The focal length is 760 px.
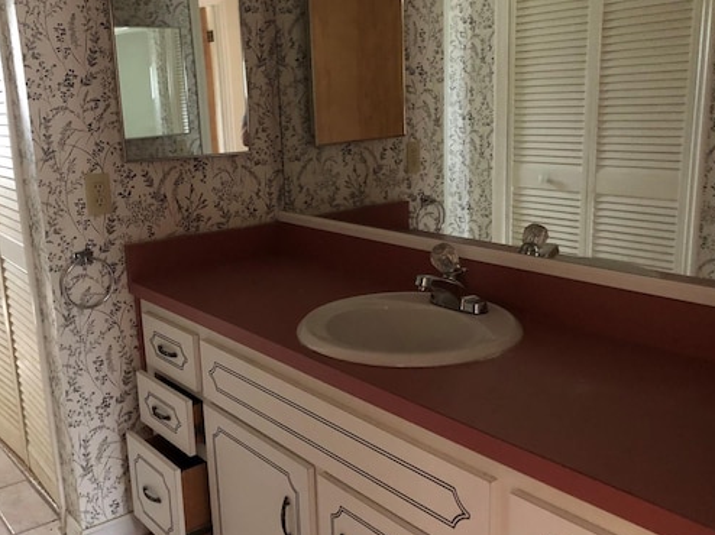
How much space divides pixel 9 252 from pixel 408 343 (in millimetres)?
1360

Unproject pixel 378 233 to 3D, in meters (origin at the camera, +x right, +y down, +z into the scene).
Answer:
(0.06, -0.09, 2.03)

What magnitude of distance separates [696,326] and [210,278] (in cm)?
123

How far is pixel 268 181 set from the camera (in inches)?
92.4

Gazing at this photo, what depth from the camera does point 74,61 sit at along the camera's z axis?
6.30 feet

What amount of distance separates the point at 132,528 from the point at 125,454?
243mm

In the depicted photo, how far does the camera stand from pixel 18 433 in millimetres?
2697

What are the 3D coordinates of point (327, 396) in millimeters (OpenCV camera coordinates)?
(-56, 245, 1429)

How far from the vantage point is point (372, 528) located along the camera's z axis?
137 centimetres

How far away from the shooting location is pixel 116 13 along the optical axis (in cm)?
195

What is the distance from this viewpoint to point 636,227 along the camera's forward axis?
4.78 feet

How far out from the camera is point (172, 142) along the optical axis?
6.92 ft

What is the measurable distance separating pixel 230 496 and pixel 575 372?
0.92m

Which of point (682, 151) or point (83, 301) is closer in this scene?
point (682, 151)

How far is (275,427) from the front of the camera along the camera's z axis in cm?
159

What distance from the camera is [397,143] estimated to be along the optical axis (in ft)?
6.74

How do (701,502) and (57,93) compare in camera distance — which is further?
(57,93)

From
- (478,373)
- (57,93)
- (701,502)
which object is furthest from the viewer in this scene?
(57,93)

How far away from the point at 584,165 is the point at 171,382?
119 cm

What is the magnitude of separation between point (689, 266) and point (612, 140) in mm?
273

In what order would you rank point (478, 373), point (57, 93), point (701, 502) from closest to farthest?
point (701, 502)
point (478, 373)
point (57, 93)

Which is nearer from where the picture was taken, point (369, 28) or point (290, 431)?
point (290, 431)

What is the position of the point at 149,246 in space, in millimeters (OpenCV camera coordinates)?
(-581, -59, 2097)
